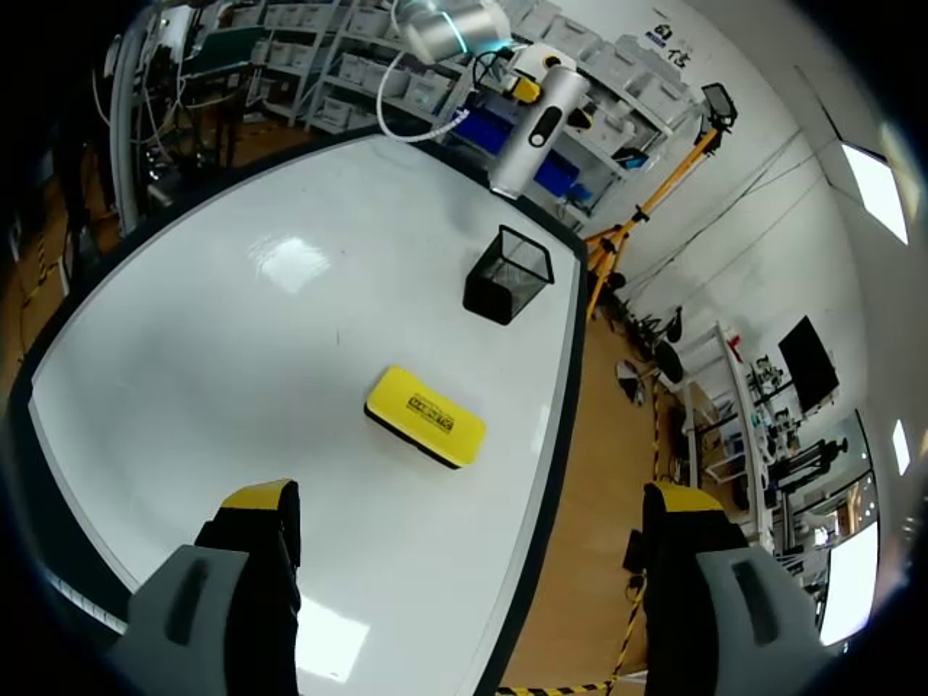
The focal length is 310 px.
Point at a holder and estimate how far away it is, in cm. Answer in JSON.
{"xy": [509, 277], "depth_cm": 35.3}
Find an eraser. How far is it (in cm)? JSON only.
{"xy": [422, 415], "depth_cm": 26.6}
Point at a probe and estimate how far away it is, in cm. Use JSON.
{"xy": [540, 131], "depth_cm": 26.5}
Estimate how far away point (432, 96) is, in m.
1.477
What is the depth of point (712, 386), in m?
2.693
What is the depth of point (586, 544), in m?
1.164
